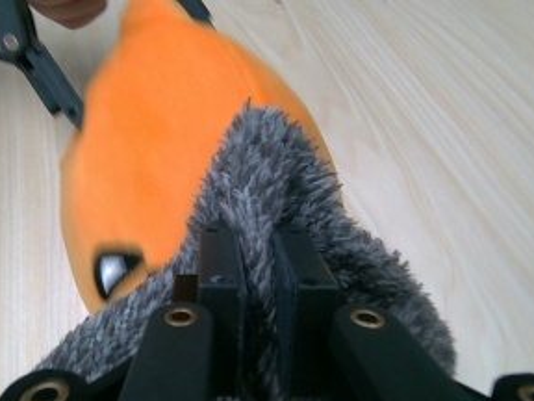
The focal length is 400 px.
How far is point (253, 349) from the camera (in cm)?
8.1
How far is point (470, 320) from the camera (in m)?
0.193
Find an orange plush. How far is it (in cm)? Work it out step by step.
Location: (178, 78)
Edge pixels: (61, 192), (259, 60)
Apparent size = √((259 − 61)² + (192 − 60)²) = 238 px
True size ≈ 8.0 cm
Depth = focal length × true size / apparent size = 400 × 8.0 / 238 = 13.4 cm
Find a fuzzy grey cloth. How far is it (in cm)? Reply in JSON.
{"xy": [271, 188], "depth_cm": 9.1}
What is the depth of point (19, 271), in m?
0.226
